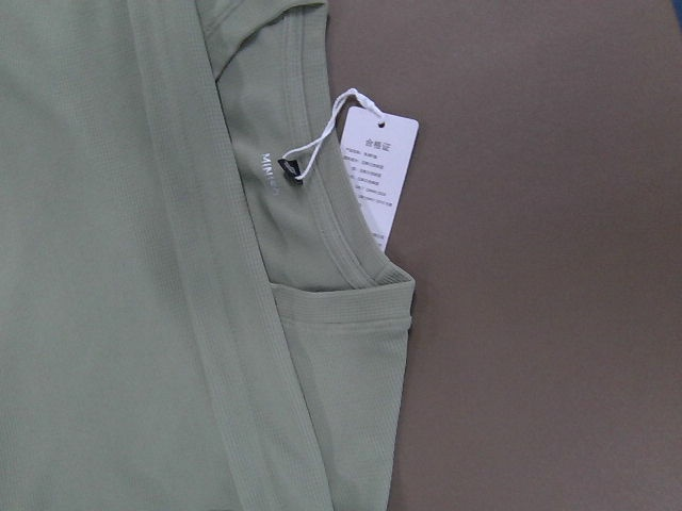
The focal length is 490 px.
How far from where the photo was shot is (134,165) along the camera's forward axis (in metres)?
0.298

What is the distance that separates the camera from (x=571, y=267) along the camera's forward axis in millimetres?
253

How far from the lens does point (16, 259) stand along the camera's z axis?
31.8 cm

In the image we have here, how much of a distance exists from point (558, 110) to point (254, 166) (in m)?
0.166

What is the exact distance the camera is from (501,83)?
0.257m

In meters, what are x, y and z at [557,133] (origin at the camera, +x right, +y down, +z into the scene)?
(0.110, -0.062, 0.252)

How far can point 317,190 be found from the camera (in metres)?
0.276

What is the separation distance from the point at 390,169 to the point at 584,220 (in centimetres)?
10.3

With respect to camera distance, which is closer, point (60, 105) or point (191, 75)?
point (191, 75)

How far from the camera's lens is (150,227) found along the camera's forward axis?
0.297m

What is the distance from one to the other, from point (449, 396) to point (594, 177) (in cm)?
13.7

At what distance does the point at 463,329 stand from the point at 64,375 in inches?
9.84

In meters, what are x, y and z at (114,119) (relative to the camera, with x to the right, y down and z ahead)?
(-0.139, -0.082, 0.300)

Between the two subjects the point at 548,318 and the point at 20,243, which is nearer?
the point at 548,318

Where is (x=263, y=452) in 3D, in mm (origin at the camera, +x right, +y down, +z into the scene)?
(-46, 116, 287)

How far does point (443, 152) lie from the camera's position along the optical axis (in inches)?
10.40

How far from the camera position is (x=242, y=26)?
28.0 cm

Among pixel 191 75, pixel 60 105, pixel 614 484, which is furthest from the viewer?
pixel 60 105

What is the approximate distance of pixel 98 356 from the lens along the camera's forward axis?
1.013 feet

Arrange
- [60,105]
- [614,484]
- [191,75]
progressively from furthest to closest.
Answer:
1. [60,105]
2. [191,75]
3. [614,484]

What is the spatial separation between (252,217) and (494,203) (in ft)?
0.446

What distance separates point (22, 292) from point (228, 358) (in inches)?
5.79

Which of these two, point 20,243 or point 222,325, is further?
point 20,243
